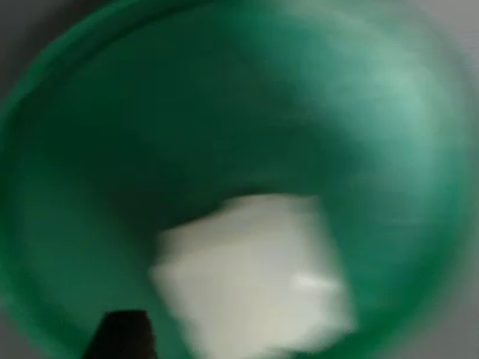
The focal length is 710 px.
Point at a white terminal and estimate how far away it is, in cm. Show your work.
Pixel: (253, 273)
Edges: (172, 311), (332, 254)
Apparent span = sqrt((332 - 172)^2 + (311 - 254)^2) = 170 px
Actual span ≈ 3.3 cm
Depth = focal length * actual span / apparent span = 710 * 3.3 / 170 = 13.8 cm
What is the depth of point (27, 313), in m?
0.134
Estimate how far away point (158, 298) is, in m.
0.137
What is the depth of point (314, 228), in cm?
13.5
